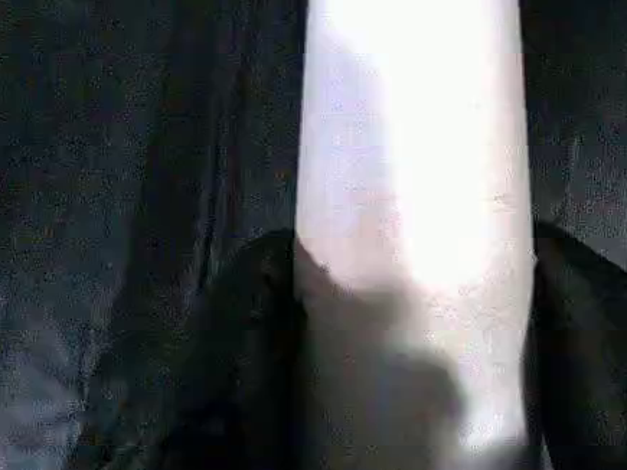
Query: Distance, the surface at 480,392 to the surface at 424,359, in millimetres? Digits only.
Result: 9
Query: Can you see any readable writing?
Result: No, there is no readable writing in view.
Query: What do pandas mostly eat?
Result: Pandas mostly eat bamboo.
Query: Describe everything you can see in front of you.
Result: A long, pale, smooth object runs down the view from the top edge, so brightly lit that much of it is washed out to white. Dark rounded shapes sit on either side of its lower part, and blurry shadows fall across it there. The surroundings are dark and grainy, with few details visible.
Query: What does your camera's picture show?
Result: It shows a brightly lit, pale, upright object between dark shapes, against a dark background.
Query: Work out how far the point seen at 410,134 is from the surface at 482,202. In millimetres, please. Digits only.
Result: 15
